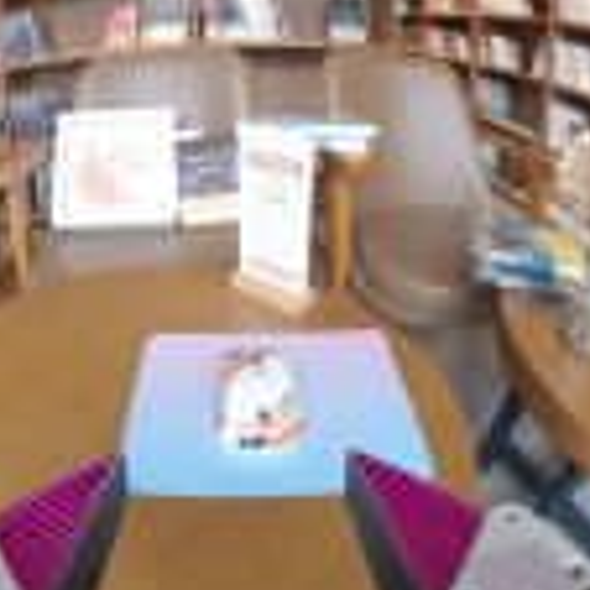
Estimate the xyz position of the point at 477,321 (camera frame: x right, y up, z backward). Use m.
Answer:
(0.352, -0.050, -0.827)

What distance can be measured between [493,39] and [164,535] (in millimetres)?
3049

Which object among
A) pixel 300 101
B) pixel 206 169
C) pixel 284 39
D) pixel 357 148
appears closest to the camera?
pixel 357 148

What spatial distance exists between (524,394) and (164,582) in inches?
17.02

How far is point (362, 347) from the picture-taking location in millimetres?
491

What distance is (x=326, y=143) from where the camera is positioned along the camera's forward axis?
0.798 meters

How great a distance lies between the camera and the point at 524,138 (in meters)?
2.508

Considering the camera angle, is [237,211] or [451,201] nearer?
[237,211]

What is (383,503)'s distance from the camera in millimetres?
120

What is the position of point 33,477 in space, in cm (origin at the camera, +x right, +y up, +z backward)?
(-21.1, -15.4, -31.1)

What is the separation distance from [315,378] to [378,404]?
6.8 cm

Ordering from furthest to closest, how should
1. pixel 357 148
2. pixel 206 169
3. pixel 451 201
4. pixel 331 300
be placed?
pixel 451 201 → pixel 206 169 → pixel 357 148 → pixel 331 300

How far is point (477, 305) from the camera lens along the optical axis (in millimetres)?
807

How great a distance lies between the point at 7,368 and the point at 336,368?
1.150 feet

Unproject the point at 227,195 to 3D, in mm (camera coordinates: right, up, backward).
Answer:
(-148, 220, -990)

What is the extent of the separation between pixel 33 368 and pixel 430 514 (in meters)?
0.440

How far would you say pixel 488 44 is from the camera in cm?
248.6

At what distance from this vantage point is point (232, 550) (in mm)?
287

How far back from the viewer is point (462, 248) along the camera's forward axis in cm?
95.6

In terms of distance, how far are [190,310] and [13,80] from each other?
186.8cm

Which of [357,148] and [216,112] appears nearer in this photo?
[357,148]

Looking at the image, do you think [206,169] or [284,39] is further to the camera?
[284,39]

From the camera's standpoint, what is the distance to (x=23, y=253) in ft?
2.728
